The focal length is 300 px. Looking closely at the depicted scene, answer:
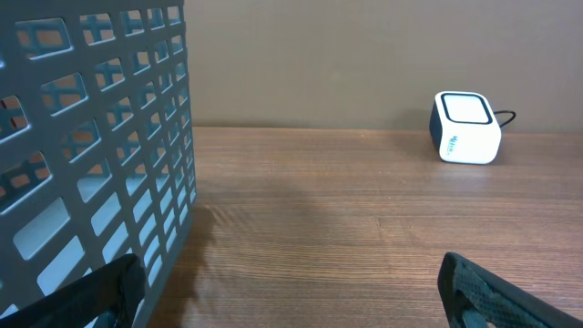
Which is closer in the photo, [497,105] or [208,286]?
[208,286]

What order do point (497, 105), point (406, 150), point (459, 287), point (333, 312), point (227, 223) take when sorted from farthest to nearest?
point (497, 105) → point (406, 150) → point (227, 223) → point (333, 312) → point (459, 287)

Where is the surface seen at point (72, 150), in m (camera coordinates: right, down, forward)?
(-0.283, -0.018, 0.377)

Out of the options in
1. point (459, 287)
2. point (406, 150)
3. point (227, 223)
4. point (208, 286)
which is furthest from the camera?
point (406, 150)

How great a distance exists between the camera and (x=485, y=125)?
0.47 m

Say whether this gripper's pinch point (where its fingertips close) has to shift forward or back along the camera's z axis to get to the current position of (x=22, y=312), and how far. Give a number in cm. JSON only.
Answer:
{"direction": "back", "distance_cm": 3.5}

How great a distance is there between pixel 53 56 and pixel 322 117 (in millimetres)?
539

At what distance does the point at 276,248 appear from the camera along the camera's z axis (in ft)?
1.10

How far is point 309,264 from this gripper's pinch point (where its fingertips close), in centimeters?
23.3

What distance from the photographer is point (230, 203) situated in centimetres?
40.8

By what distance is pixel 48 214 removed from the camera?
1.122 ft

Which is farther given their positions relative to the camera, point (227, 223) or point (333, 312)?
point (227, 223)

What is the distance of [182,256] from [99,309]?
0.27 m

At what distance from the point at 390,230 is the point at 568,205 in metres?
0.26

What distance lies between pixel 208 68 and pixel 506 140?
1.974 feet

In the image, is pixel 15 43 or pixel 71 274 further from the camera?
pixel 71 274

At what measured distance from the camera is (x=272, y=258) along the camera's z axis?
12.74 inches

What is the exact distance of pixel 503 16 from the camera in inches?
20.34

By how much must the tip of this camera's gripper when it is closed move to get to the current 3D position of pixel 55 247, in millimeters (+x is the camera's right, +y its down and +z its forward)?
(-102, 2, 32)

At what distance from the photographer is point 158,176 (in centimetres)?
25.2

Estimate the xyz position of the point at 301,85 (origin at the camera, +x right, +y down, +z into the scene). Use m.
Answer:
(0.018, -0.161, 0.601)

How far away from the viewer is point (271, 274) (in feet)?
1.00

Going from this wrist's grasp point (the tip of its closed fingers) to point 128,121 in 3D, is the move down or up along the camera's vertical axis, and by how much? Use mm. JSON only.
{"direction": "up", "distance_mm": 60}

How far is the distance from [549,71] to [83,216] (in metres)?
0.75

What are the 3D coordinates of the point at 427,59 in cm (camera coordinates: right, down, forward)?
(25.8, -20.0, 56.0)

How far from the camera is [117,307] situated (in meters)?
0.08

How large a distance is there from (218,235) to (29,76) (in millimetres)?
271
